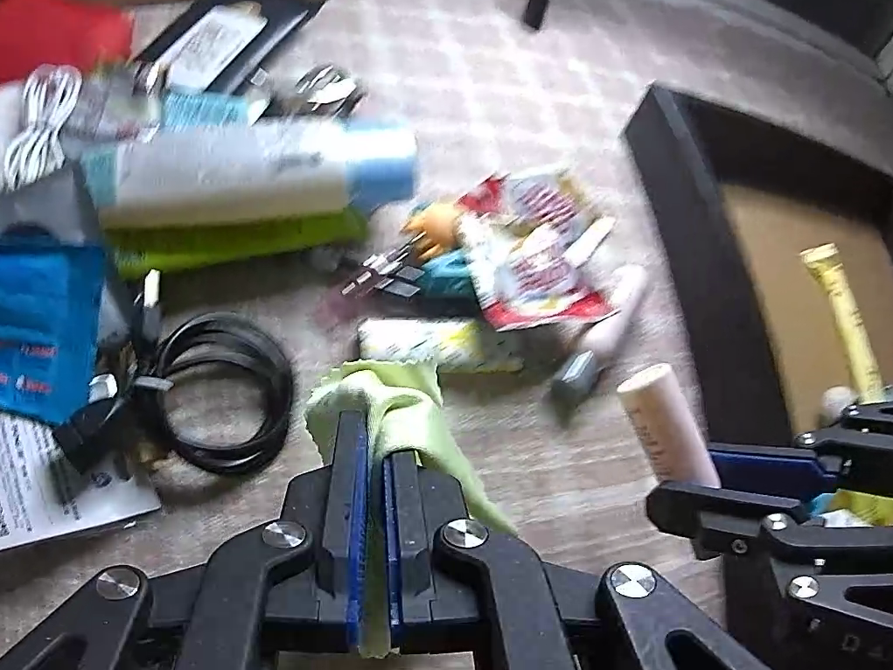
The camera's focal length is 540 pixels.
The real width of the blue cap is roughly 3 centimeters.
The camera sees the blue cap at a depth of 21 centimeters.
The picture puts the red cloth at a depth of 23 centimeters.
